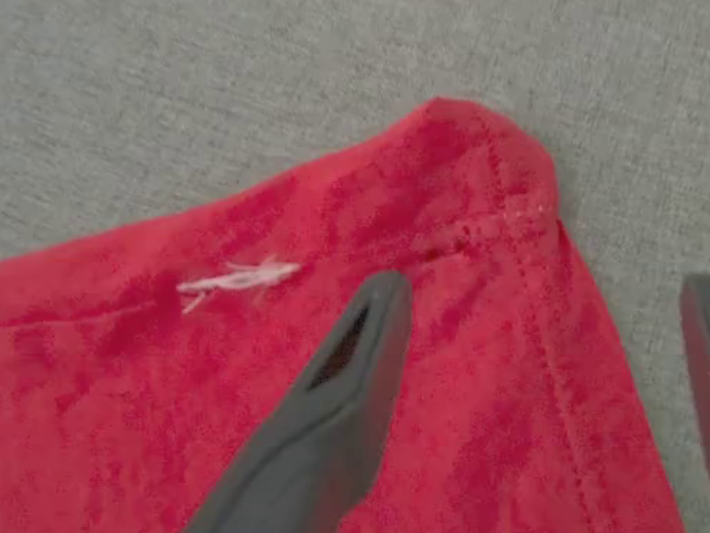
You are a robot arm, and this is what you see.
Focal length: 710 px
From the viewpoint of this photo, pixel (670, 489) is 130 mm away.
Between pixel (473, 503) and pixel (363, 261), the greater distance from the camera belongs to pixel (363, 261).
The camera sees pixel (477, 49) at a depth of 174 mm.
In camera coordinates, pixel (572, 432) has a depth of 135 mm.
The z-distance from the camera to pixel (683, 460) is 131 mm.
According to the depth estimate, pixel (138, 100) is 191 mm from the camera.
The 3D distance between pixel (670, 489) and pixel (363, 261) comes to 79 mm.
